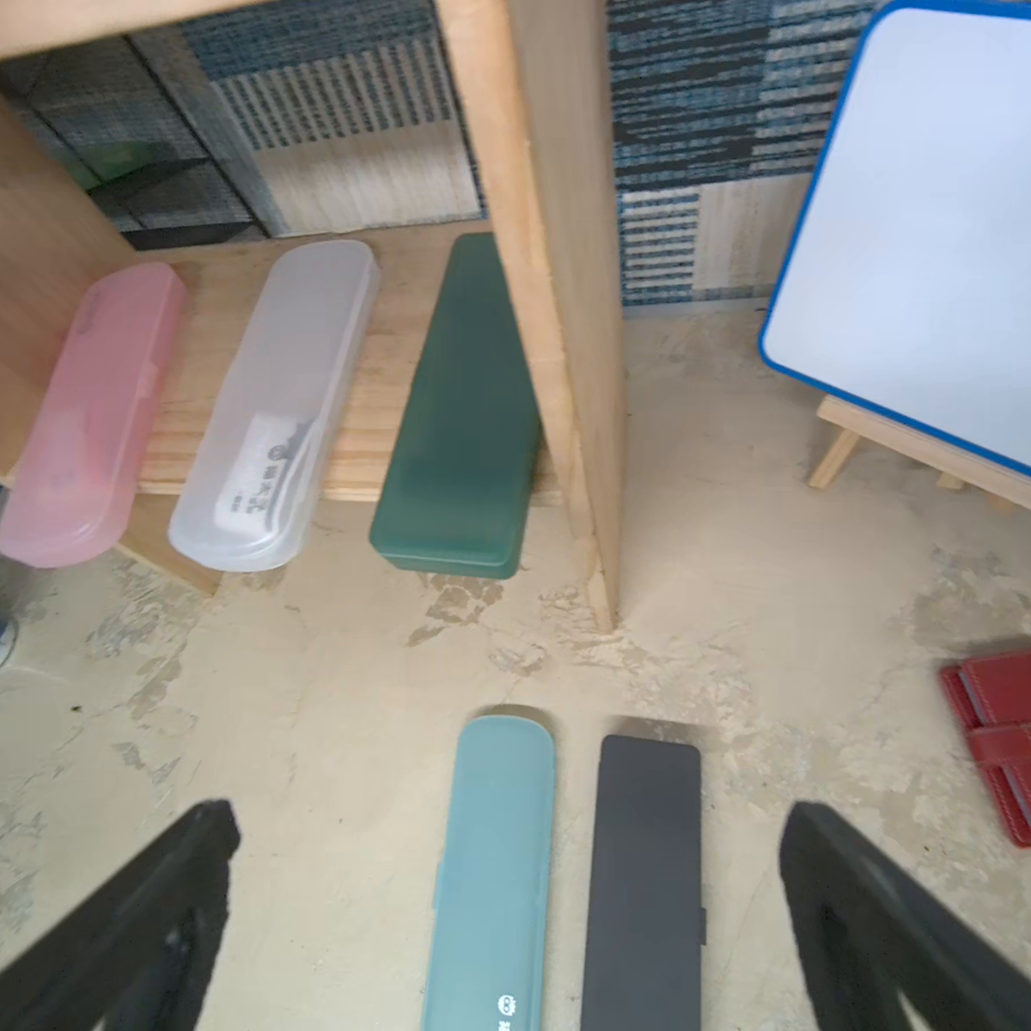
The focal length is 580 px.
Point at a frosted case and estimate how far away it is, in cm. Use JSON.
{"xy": [277, 402], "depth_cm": 34.0}
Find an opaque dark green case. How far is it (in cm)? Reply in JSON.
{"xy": [460, 402], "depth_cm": 30.5}
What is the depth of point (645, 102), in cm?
49.9
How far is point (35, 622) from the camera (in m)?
0.603
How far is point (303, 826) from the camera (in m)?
0.453
